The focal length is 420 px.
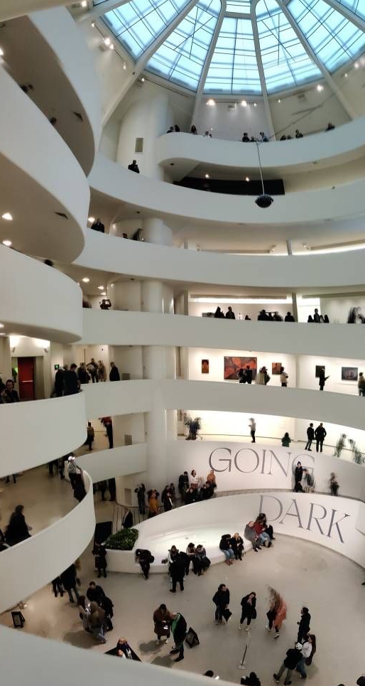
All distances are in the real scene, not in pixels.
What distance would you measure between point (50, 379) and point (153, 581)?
10777 millimetres

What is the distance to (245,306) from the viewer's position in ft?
78.6

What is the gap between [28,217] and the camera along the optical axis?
930cm

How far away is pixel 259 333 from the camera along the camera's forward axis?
19.8m

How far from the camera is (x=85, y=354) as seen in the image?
27455mm

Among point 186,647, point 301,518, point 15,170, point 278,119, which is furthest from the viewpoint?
point 278,119

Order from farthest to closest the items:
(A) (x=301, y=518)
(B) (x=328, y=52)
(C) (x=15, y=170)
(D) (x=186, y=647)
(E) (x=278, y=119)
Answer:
1. (E) (x=278, y=119)
2. (B) (x=328, y=52)
3. (A) (x=301, y=518)
4. (D) (x=186, y=647)
5. (C) (x=15, y=170)

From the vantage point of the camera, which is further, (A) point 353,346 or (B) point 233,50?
(B) point 233,50

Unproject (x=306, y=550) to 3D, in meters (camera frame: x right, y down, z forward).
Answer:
(4.72, 7.89, 16.04)

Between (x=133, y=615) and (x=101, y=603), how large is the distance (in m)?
1.19

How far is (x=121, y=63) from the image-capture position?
2078 cm

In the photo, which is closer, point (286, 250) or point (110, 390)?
point (110, 390)

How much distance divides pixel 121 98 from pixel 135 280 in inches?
392

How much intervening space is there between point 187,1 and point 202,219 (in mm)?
10223

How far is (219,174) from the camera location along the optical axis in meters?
24.1

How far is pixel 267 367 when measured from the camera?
2324 centimetres

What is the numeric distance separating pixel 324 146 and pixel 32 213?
1793cm

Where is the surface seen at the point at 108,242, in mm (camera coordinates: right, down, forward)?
(-3110, -4199, 17590)

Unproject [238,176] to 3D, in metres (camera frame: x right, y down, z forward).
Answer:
(3.25, -9.69, 24.40)

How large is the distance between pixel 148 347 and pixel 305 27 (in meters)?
17.9

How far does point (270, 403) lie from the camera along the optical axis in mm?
19693

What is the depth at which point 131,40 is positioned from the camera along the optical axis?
20.1 m

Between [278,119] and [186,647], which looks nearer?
[186,647]
